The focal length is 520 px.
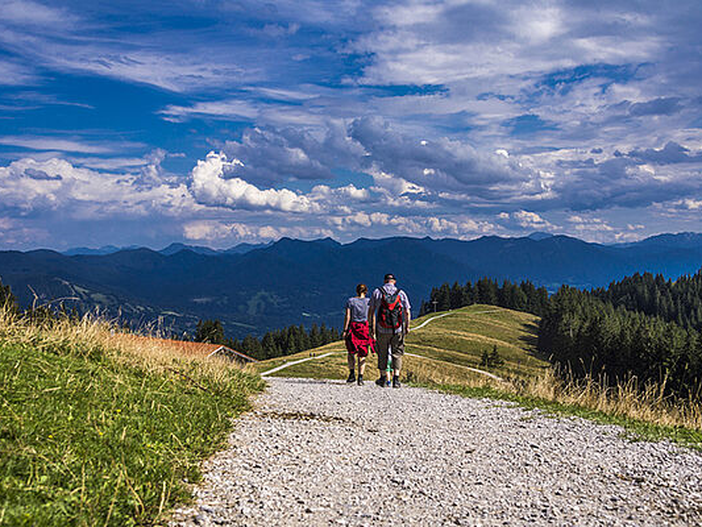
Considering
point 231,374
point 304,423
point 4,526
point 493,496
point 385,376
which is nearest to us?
point 4,526

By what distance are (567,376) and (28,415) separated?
514 inches

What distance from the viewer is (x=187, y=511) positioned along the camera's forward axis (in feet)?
17.0

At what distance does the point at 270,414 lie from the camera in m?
10.3

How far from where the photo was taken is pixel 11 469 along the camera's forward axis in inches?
182

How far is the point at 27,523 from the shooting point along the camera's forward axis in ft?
12.8

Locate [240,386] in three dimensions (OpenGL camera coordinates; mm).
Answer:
(-2617, -2920, -12295)

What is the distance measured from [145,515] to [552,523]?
3963 millimetres

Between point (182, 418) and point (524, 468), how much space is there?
4.94 meters

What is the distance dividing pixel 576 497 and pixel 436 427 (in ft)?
13.0

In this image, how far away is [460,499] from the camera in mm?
5896

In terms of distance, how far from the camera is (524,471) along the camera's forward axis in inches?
275

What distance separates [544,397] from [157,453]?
1023cm

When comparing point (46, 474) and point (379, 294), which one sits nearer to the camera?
point (46, 474)

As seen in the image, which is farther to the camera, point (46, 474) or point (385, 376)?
point (385, 376)

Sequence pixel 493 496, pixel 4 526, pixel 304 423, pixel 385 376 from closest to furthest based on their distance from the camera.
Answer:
pixel 4 526, pixel 493 496, pixel 304 423, pixel 385 376

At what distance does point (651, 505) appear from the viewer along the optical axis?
5700 mm

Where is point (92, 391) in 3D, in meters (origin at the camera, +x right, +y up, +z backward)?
(-3.76, -1.87, -7.55)

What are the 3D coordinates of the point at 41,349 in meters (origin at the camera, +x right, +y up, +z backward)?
(-5.66, -1.58, -9.47)

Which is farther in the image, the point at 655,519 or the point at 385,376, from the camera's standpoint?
the point at 385,376

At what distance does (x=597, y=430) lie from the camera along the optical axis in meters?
9.45

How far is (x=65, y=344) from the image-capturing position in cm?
1035

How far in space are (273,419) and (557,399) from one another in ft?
23.9
